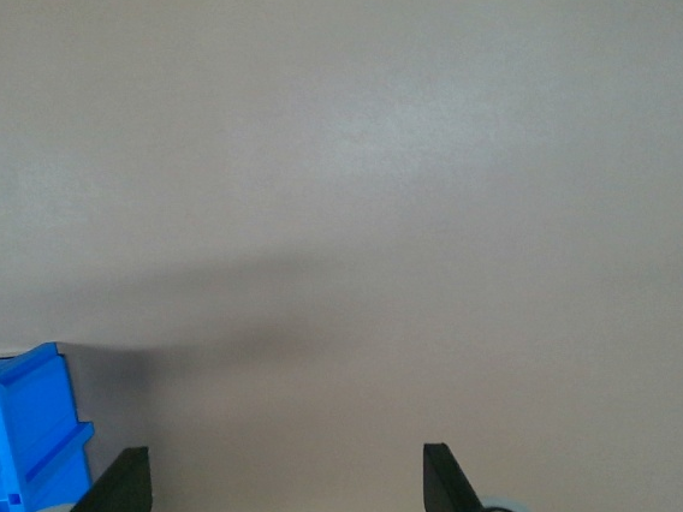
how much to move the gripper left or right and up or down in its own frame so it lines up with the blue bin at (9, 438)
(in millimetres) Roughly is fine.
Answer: 305 to the left; 134 down
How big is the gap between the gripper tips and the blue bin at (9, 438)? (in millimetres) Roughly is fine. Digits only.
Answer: 449
